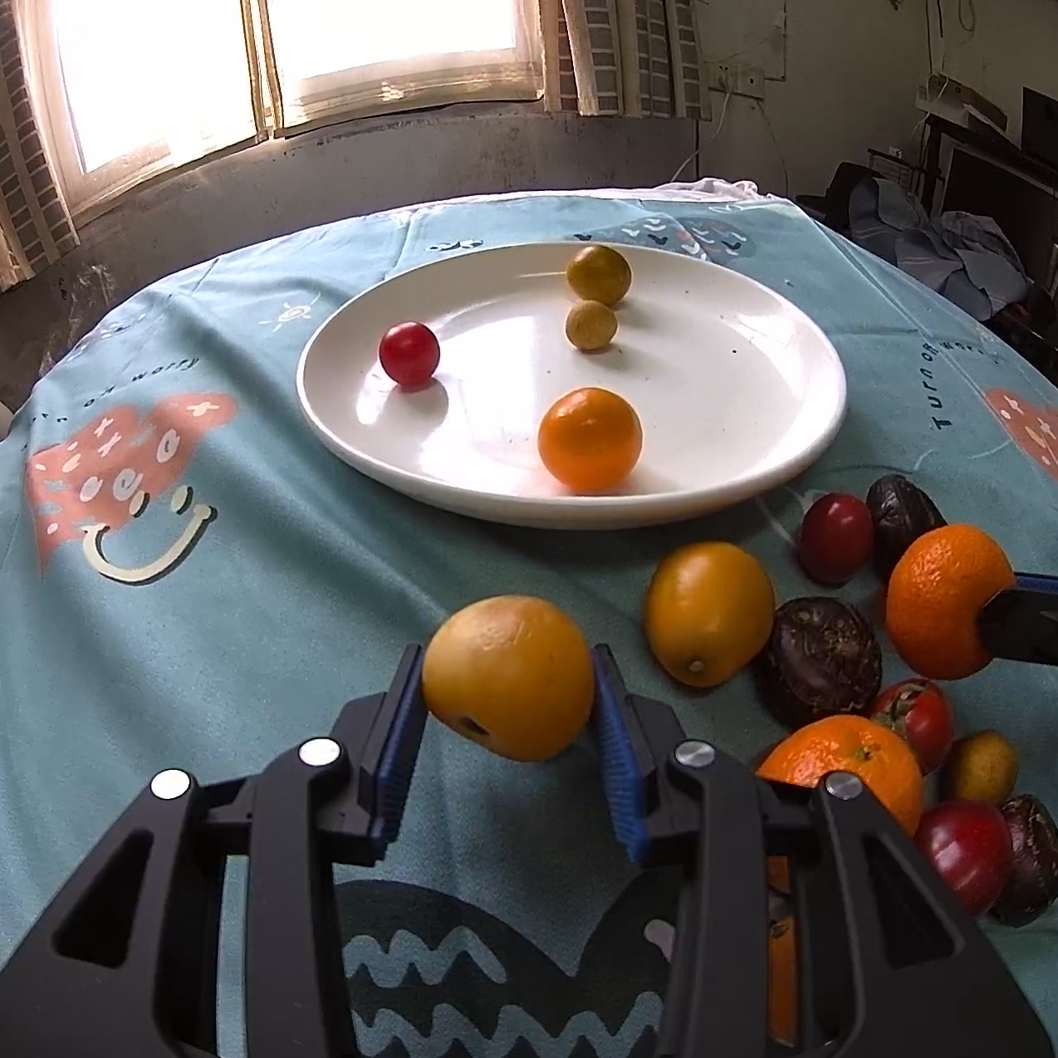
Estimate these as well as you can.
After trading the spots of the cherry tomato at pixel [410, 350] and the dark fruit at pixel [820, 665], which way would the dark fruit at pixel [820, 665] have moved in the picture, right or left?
left
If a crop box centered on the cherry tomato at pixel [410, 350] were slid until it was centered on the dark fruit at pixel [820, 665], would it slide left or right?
right
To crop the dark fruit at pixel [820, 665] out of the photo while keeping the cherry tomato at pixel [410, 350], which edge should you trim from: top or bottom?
bottom
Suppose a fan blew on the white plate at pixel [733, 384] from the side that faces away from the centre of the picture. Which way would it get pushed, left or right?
left
